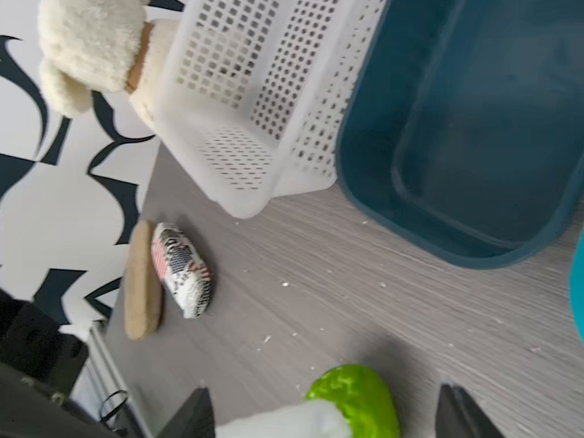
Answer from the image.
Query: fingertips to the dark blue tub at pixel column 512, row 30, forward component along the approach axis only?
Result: 24.1 cm
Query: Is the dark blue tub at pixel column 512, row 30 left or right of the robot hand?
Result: right
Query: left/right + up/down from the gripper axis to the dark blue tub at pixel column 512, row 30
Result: 12.9 cm to the right; 5.5 cm up
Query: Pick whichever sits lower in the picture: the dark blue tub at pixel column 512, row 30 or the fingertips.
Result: the fingertips
